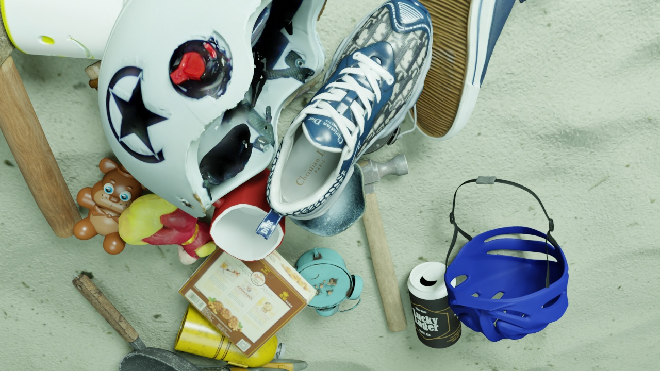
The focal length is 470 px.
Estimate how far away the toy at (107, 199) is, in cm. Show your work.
Edge pixels: (108, 157), (83, 239)
Real span ~ 10.9 cm
Span in the image = sqrt((108 - 83)**2 + (239 - 157)**2) = 86 px
Depth = focal length * real span / span in the image = 470 * 10.9 / 86 = 59.6 cm
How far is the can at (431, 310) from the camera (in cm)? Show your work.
Edge pixels: (421, 263), (444, 348)
Real span ~ 13.6 cm
Span in the image = sqrt((444 - 421)**2 + (348 - 263)**2) = 88 px
Depth = focal length * real span / span in the image = 470 * 13.6 / 88 = 72.6 cm
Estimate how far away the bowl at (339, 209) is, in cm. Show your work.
Edge pixels: (296, 224), (361, 170)
Real span ~ 10.6 cm
Span in the image = sqrt((361 - 296)**2 + (224 - 170)**2) = 85 px
Depth = focal length * real span / span in the image = 470 * 10.6 / 85 = 58.6 cm
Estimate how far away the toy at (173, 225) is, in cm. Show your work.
Edge pixels: (125, 209), (207, 255)
Real span ~ 12.0 cm
Span in the image = sqrt((207 - 125)**2 + (255 - 209)**2) = 94 px
Depth = focal length * real span / span in the image = 470 * 12.0 / 94 = 60.0 cm
